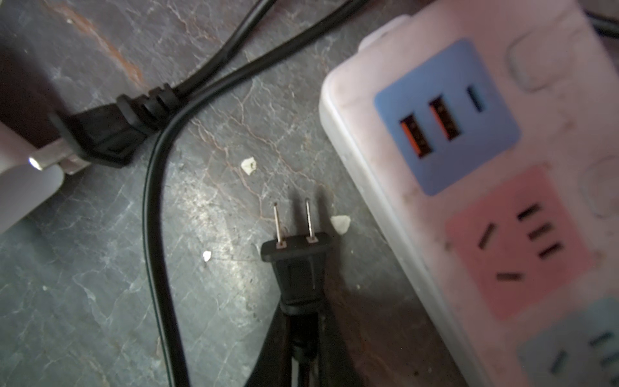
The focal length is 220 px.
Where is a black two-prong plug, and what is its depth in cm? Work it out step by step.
Pixel: (295, 254)
Endpoints: (260, 252), (324, 260)
Size in the image = √((324 - 260)² + (260 - 252)²) = 64 px
True size ≈ 2.5 cm
Distance = focal length · true size / size in the image = 220 · 2.5 / 64 = 8.6 cm
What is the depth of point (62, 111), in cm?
10.3
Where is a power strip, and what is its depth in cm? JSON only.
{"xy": [469, 112], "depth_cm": 6.5}
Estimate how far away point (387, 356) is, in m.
0.097
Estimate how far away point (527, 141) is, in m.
0.065
